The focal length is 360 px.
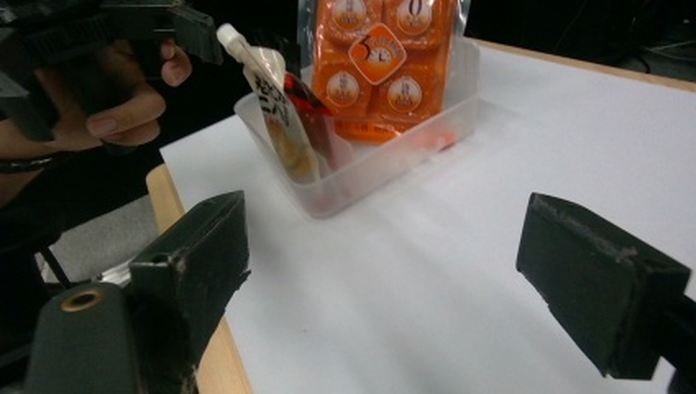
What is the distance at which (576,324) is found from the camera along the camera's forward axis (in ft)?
0.238

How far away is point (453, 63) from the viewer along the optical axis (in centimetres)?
38.5

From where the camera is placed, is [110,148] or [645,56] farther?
[645,56]

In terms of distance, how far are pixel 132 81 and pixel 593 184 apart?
37.6 cm

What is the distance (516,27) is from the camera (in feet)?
4.834

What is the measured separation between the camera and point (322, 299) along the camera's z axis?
28.3cm

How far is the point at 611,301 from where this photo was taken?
63 mm

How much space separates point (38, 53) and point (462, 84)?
0.353 metres

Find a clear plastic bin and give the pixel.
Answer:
(386,168)

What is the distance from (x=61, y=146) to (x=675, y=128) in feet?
1.754

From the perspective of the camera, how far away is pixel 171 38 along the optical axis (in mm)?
216

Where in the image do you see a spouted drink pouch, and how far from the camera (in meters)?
[274,115], 0.286 meters

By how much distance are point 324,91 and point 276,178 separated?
0.115m

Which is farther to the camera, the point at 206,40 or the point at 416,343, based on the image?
the point at 416,343

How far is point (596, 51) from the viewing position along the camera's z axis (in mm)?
1411

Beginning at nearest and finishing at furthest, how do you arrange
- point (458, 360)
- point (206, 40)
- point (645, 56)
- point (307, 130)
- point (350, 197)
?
point (206, 40)
point (458, 360)
point (307, 130)
point (350, 197)
point (645, 56)

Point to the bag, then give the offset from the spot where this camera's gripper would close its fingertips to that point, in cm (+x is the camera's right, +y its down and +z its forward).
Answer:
[381,56], offset (2.8, -15.6, 26.8)

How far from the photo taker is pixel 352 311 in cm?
27.0

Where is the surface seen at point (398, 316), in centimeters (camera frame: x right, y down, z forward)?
(3.7, 8.7, 25.8)

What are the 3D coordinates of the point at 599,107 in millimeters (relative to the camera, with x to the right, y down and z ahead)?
(273, -96, 382)
